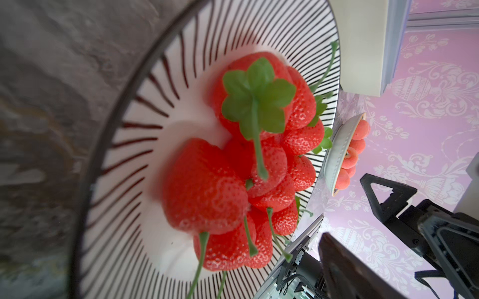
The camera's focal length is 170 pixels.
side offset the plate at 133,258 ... 4.7cm to the left.
